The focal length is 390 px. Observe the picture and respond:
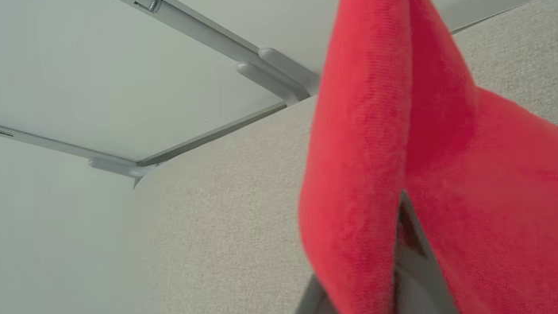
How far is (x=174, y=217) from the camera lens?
0.410 metres

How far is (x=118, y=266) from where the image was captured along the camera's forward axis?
49.8 centimetres

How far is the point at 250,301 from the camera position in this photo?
290 mm

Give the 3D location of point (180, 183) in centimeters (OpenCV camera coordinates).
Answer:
(-9.4, 2.6, 41.6)

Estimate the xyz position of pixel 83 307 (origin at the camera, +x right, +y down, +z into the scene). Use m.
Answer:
(-0.253, 0.199, 0.570)

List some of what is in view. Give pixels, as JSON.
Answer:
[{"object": "garment", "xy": [530, 265]}]

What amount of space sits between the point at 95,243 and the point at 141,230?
142 mm

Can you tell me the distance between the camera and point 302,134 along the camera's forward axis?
0.290 metres

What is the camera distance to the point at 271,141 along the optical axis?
1.029 feet

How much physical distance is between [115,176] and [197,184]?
9.80 inches

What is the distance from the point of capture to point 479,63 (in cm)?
19.1

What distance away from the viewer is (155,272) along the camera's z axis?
0.416 meters

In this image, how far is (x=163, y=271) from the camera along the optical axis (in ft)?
1.331
